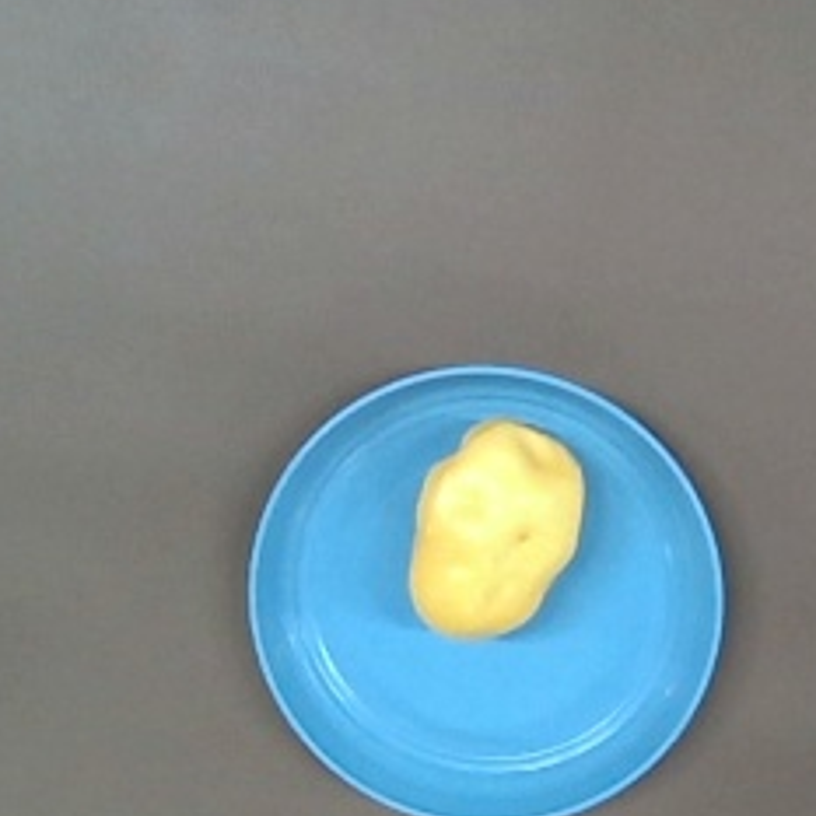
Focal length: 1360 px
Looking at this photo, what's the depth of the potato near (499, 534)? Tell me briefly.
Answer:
0.533 meters, roughly.
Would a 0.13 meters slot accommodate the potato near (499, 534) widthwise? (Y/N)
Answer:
Y
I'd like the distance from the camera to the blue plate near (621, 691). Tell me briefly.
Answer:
0.594 meters.
